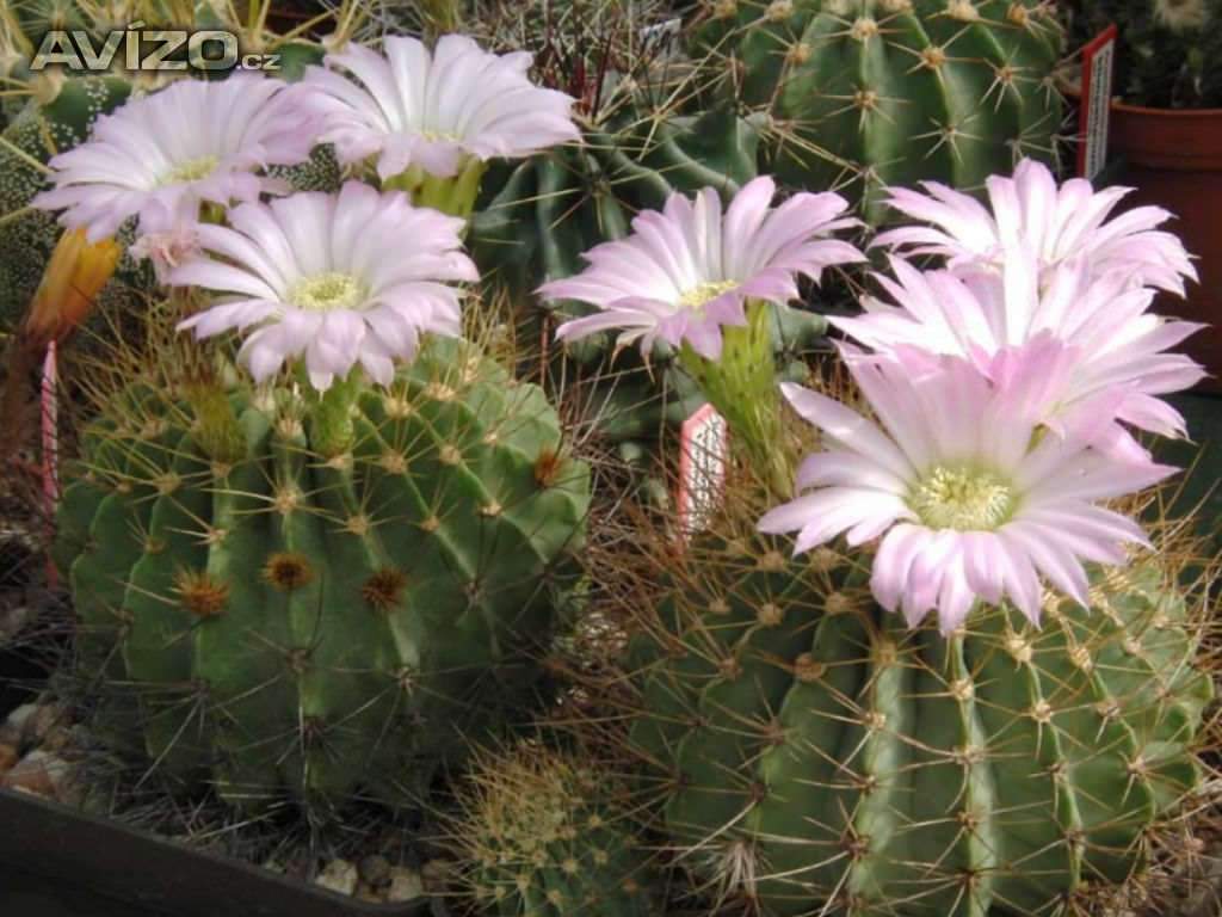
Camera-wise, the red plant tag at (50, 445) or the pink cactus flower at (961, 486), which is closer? the pink cactus flower
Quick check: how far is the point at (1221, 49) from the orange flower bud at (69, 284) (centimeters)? about 44.6 centimeters
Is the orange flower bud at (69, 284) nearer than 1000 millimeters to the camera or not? yes
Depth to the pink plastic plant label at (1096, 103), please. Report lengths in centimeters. about 93.9 centimeters
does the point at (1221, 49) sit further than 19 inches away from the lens yes
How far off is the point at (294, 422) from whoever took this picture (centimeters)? about 69.4 centimeters
